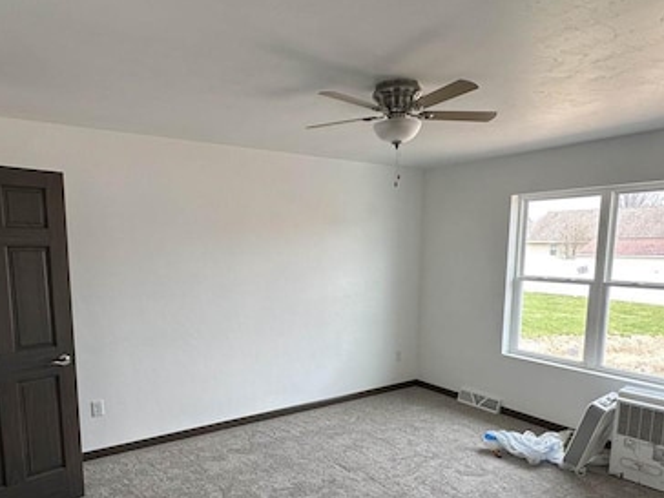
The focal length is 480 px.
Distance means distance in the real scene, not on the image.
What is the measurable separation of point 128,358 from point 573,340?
3.76 metres

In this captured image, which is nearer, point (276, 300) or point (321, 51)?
point (321, 51)

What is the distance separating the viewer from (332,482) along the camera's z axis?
3.14m

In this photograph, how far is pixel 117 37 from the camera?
2.06m

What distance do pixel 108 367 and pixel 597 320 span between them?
3946mm

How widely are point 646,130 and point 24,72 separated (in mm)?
4019

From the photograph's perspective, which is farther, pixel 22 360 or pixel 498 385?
pixel 498 385

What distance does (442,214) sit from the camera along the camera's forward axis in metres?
5.32

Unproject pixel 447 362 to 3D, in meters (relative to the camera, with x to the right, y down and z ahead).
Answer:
(1.24, 1.27, 5.18)

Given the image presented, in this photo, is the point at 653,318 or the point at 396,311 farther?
the point at 396,311

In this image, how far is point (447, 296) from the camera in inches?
206

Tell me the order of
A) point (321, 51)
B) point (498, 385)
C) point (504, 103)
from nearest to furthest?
point (321, 51)
point (504, 103)
point (498, 385)

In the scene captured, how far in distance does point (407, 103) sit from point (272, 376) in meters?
2.80

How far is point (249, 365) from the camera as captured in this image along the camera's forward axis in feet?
13.9

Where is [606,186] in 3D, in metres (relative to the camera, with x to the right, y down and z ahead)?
(2.14, -0.44, 4.02)

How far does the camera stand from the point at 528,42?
223 centimetres

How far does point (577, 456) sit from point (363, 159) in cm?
314

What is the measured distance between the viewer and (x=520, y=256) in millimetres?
4680

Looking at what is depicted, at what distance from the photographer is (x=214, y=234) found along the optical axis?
402cm

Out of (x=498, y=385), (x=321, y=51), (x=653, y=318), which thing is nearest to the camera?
(x=321, y=51)

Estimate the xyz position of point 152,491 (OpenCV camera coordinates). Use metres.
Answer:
(-1.20, 1.62, 2.90)

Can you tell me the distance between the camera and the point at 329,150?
438 centimetres

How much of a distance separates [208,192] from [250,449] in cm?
213
